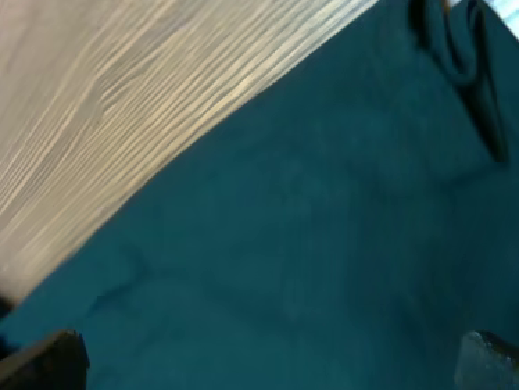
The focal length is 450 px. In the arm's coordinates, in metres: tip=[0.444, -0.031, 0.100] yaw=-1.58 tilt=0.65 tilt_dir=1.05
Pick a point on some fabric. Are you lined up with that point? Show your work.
Fabric: at (403, 210)
Spot straight below the gripper: (409, 252)
Error right in the picture ≈ -0.003 m
Error up in the picture ≈ 0.016 m
Picture right, in the arm's axes = (cos(yaw), sin(yaw)) = (cos(-1.58), sin(-1.58)) = (-0.009, -1.000)
Picture up, in the arm's axes = (-sin(yaw), cos(yaw)) = (1.000, -0.009)
Move = error right · picture right + error up · picture up = -0.003 · (-0.009, -1.000) + 0.016 · (1.000, -0.009) = (0.016, 0.003) m
Goal = tip + move = (0.444, -0.031) + (0.016, 0.003) = (0.460, -0.028) m
Length of the move = √(0.016² + 0.003²) = 0.016 m
Lined up (within 0.02 m)? 0.016 < 0.02, so yes
